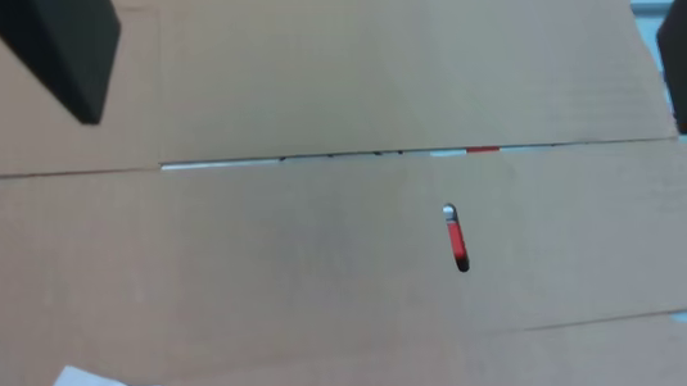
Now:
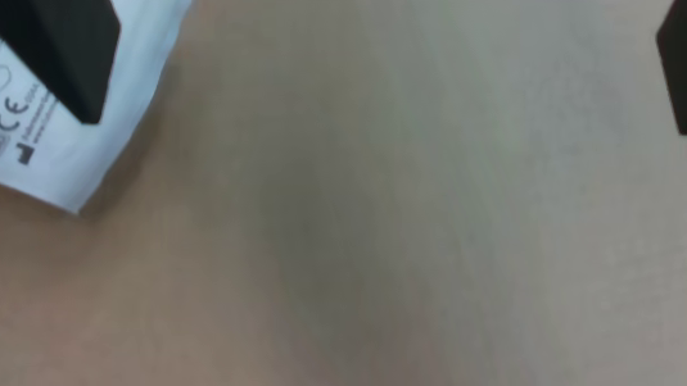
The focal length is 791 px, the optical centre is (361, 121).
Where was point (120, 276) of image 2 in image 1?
out of view
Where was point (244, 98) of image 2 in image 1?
out of view
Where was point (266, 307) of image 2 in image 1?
out of view
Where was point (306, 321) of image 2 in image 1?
out of view
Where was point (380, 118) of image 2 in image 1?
out of view
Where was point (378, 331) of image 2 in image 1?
out of view
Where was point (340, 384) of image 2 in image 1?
out of view
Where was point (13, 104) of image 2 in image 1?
out of view
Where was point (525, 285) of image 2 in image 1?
out of view
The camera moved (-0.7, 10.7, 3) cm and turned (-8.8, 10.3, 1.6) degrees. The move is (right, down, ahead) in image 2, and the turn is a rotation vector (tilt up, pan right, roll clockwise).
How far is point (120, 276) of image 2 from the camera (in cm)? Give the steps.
Match in image 1: out of view, so can't triangulate
Depth ≈ 19.5 cm
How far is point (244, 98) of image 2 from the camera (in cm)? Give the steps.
Match in image 1: out of view, so can't triangulate
Depth ≈ 22.4 cm
